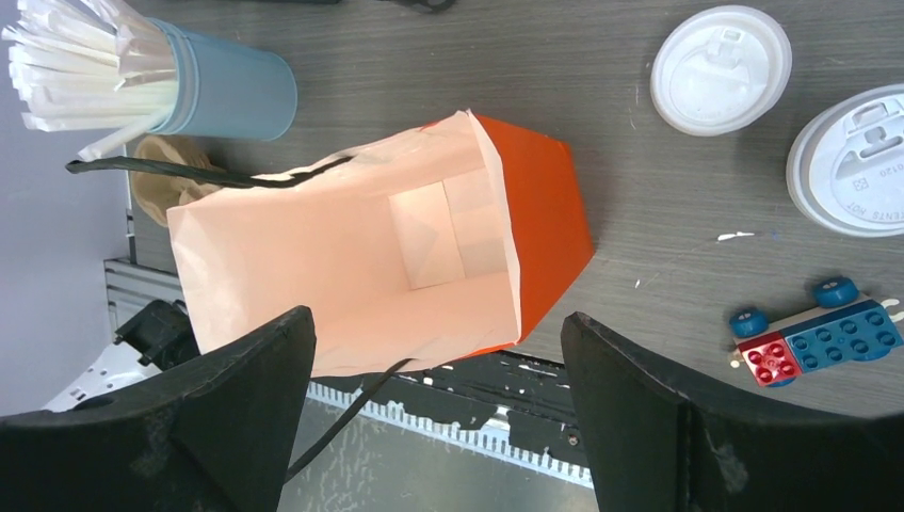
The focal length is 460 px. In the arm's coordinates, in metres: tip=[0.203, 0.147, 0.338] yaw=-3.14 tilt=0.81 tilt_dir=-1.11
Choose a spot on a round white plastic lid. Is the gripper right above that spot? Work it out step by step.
Round white plastic lid: at (845, 159)
Where the gripper would land: (571, 239)
Offset right in the image ≈ 0.164 m
Offset up in the image ≈ 0.059 m
Image right, in the arm's axes = (cos(yaw), sin(yaw)) = (cos(-3.14), sin(-3.14)) = (-1.000, -0.002)
Image up, in the arm's axes = (-sin(yaw), cos(yaw)) = (0.002, -1.000)
Move = offset right * image right + offset up * image up = 0.164 * (-1.000, -0.002) + 0.059 * (0.002, -1.000) = (-0.164, -0.059) m
Target = tip + move = (0.203, 0.147) + (-0.164, -0.059) = (0.039, 0.088) m
Distance to move = sqrt((-0.164)^2 + (-0.059)^2) = 0.174 m
Lined up (within 0.02 m)? 0.174 >= 0.02, so no
